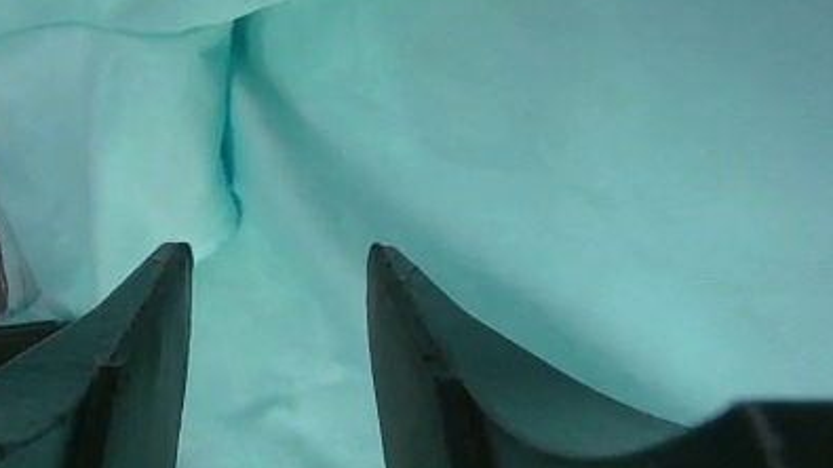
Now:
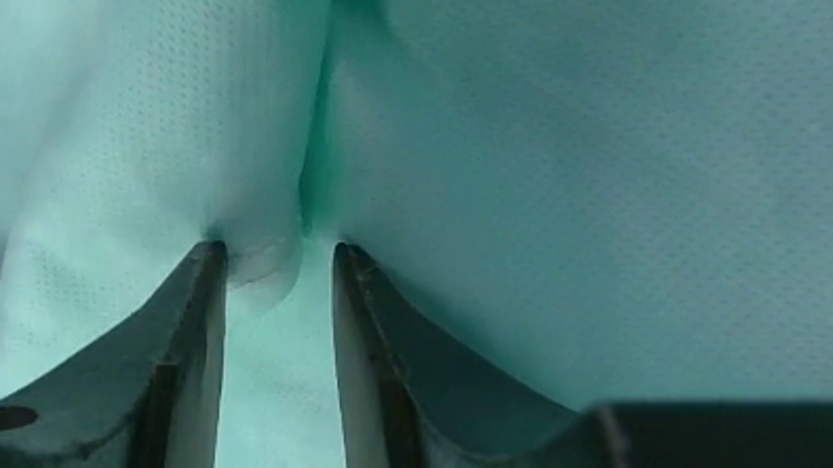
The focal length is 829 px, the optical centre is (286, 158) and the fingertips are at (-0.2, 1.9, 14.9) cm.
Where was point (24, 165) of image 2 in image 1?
[60, 162]
